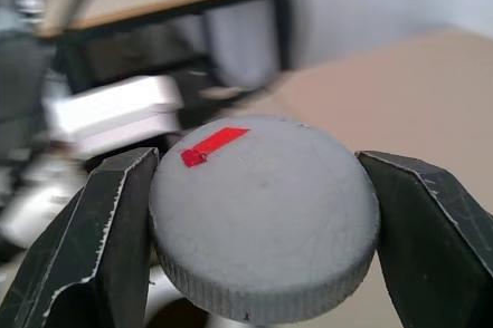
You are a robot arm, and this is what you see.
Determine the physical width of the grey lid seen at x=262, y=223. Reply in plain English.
That'd be about 44 millimeters.
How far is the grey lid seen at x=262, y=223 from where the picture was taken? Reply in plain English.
I'd say 82 millimeters.
